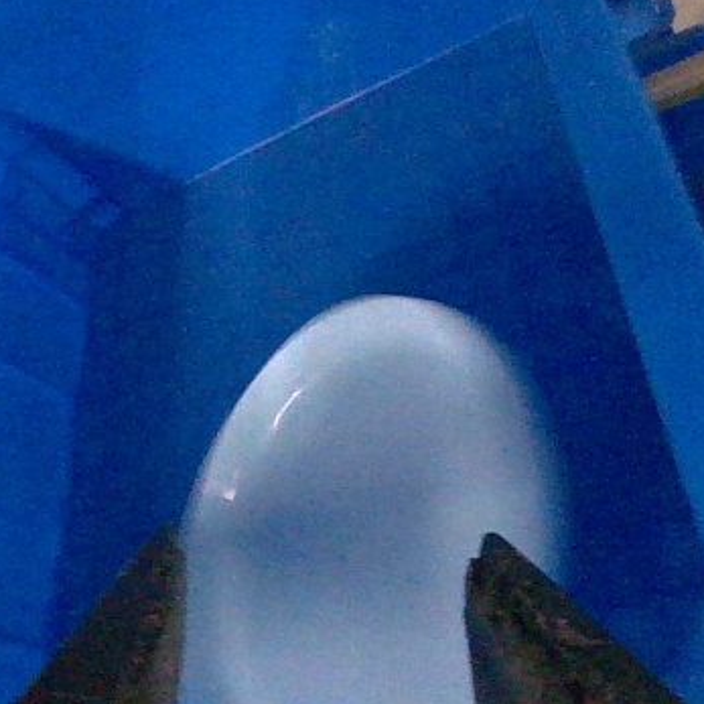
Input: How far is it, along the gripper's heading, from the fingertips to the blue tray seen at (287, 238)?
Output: 13.3 inches
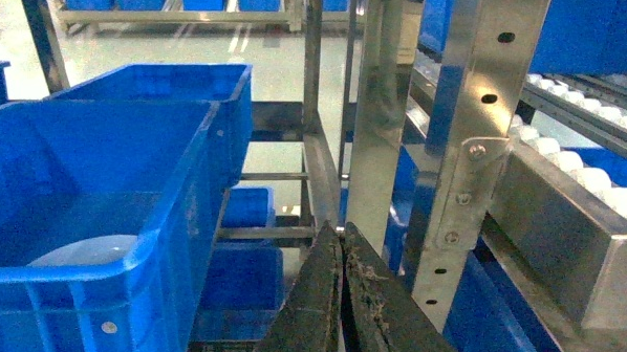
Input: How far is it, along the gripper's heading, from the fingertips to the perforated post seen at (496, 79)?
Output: 9.0 inches
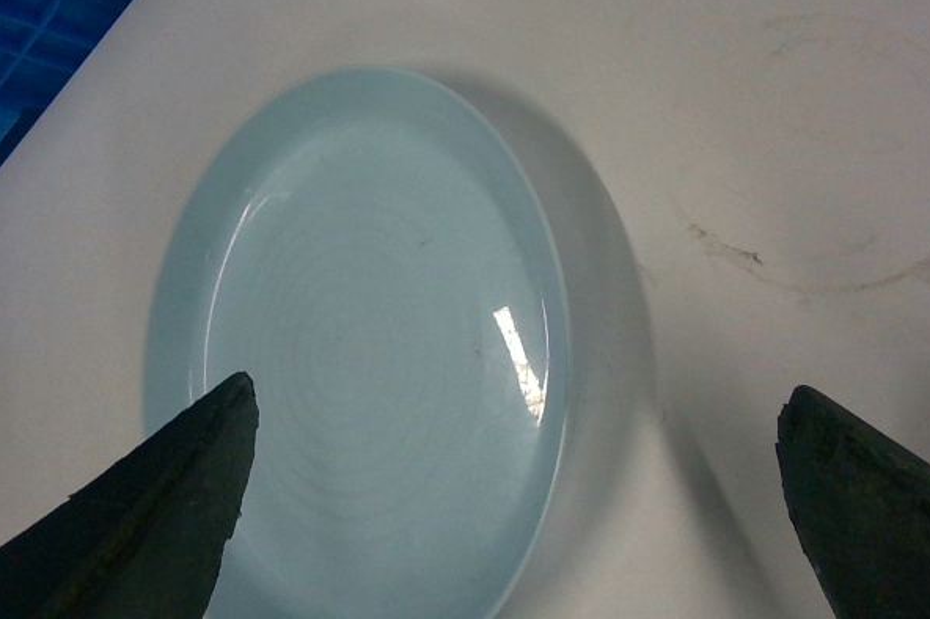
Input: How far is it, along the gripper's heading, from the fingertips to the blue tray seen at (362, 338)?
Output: 3.4 inches
